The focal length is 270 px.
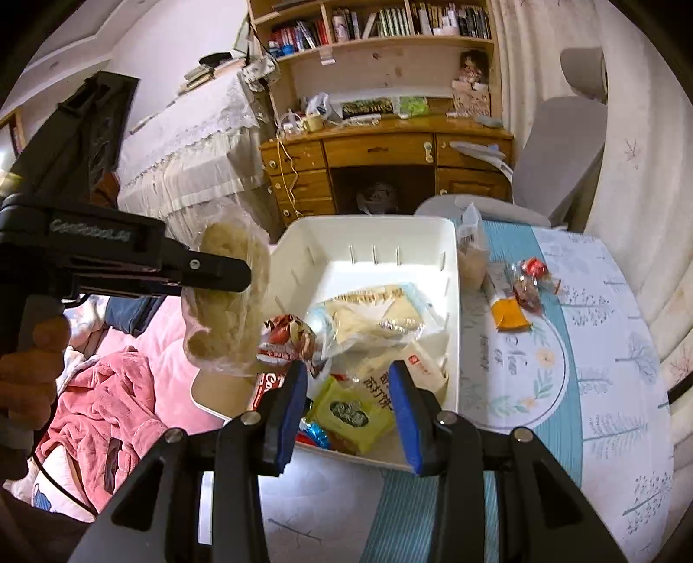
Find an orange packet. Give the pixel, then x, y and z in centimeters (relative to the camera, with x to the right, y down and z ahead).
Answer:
(509, 313), at (21.5, 2.0, 30.7)

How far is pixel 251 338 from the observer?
0.155 meters

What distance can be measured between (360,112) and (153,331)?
134.1 centimetres

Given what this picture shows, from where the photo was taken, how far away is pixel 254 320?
15.4 centimetres

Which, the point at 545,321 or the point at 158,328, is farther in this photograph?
the point at 158,328

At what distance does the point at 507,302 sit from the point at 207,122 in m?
1.610

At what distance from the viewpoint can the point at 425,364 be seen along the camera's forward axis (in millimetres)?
248

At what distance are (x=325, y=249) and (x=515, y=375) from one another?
34.9 centimetres

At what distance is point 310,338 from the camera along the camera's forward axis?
292mm

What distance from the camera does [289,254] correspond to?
39.9 cm

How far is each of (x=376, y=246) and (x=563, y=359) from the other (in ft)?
1.080

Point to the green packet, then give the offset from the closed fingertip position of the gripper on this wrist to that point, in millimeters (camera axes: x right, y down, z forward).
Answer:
[351, 412], offset (2, 64, 90)

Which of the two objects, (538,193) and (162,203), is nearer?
(538,193)

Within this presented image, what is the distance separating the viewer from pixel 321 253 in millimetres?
454

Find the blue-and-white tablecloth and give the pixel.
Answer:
(585, 368)

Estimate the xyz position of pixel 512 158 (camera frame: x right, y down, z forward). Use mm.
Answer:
(692, -592, 849)

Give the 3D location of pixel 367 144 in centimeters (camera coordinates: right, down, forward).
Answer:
(8.4, -67.3, 101.9)

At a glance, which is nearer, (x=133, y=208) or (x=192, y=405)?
(x=192, y=405)

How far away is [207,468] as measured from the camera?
62mm

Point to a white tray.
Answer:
(449, 304)

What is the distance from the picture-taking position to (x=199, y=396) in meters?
0.229
